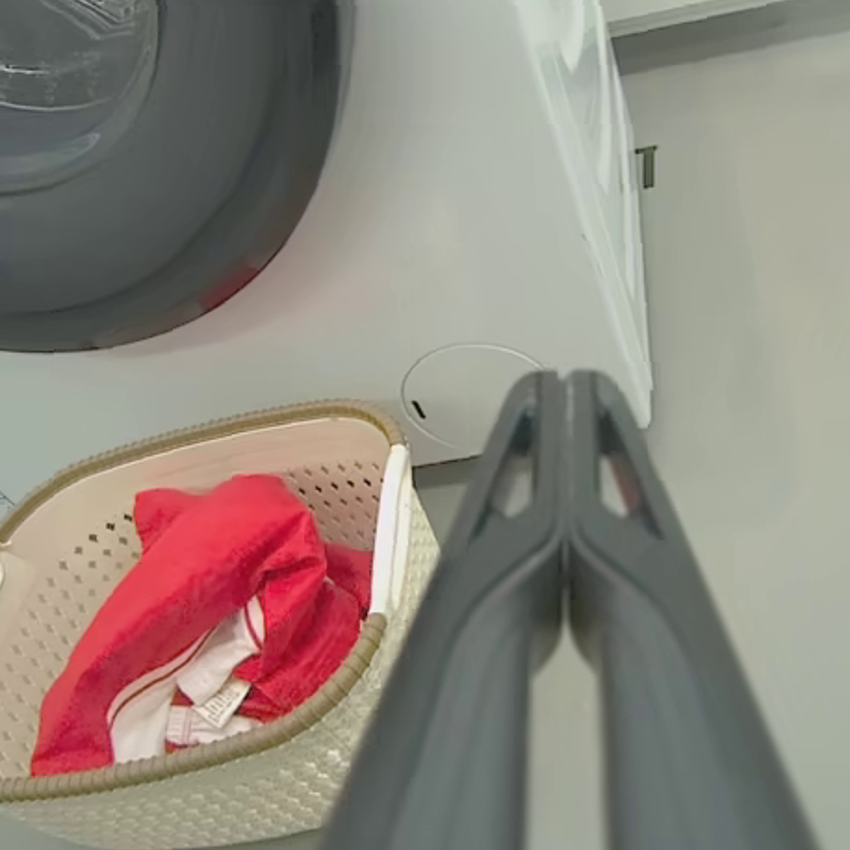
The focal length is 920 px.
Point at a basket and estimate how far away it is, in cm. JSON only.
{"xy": [244, 787], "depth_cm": 43.8}
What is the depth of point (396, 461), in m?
0.49
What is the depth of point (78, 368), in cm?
61.1
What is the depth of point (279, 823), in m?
0.47
